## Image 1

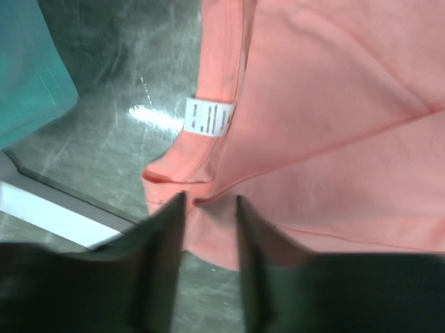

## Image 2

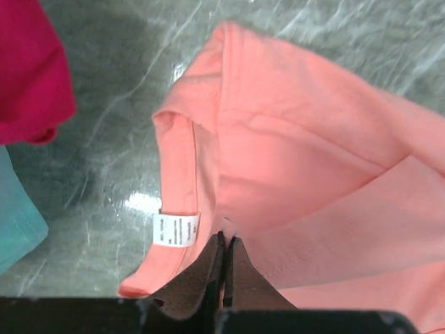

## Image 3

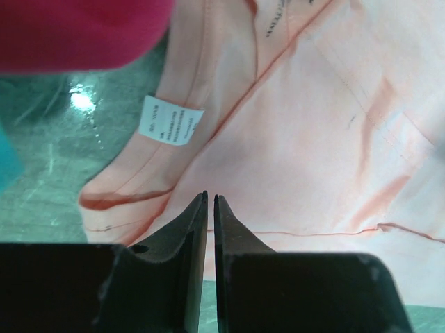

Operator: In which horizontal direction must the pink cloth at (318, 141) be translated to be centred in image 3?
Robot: left
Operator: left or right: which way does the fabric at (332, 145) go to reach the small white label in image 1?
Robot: left
